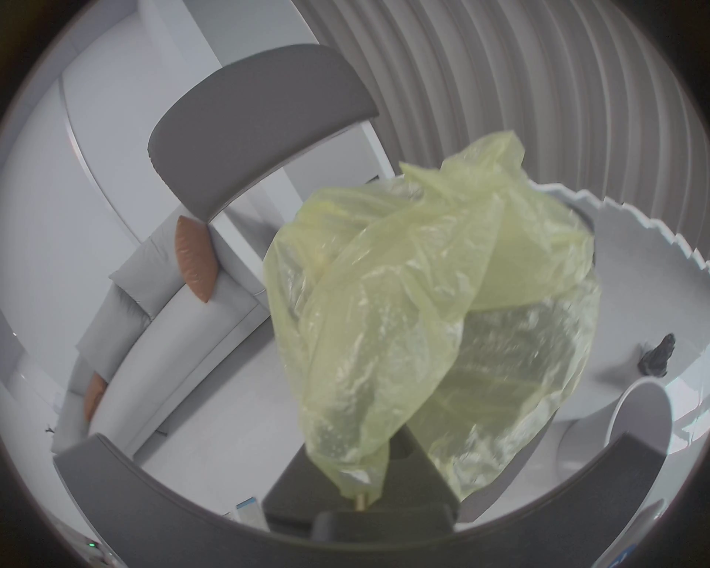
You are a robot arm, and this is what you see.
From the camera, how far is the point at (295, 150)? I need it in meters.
approximately 0.267 meters

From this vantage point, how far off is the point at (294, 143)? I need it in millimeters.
approximately 261 millimeters

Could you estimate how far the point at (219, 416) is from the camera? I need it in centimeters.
approximately 67.4 centimeters

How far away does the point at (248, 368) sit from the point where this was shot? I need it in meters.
approximately 0.838 meters

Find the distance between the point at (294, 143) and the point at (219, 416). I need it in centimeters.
approximately 110.0 centimeters

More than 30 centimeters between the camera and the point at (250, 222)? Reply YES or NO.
YES

